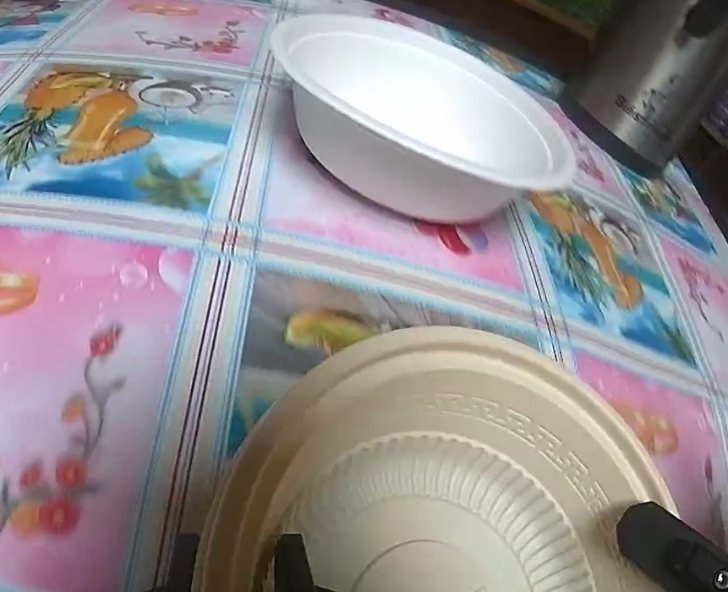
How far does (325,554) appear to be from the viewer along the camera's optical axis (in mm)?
120

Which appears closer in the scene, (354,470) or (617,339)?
(354,470)

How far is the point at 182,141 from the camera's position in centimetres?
22.6

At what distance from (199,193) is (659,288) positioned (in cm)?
28.3

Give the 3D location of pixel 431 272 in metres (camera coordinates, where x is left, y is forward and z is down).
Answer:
(-0.029, 0.221, -0.010)

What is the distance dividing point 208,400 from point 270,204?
0.097 meters

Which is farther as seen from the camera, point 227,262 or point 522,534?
point 227,262

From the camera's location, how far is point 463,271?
9.06 inches

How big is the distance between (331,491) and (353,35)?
0.779ft

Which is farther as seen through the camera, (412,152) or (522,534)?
(412,152)

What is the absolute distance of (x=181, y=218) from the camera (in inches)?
7.60

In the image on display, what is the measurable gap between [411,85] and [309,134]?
0.091m

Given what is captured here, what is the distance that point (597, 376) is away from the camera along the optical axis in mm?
223

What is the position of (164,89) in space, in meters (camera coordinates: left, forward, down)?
(0.099, 0.254, -0.117)

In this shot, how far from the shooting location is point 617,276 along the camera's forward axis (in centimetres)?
29.0

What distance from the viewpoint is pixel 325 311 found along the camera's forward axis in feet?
0.611

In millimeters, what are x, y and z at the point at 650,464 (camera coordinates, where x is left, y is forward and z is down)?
(-91, 137, 44)

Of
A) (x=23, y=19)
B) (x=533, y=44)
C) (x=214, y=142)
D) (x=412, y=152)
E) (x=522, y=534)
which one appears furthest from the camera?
(x=533, y=44)

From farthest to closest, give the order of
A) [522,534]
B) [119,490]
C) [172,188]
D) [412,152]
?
[172,188], [412,152], [522,534], [119,490]

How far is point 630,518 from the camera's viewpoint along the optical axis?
0.129 metres

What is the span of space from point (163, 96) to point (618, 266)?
0.275 meters

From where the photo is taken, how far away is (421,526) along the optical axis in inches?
5.31

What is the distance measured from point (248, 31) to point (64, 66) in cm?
13.5
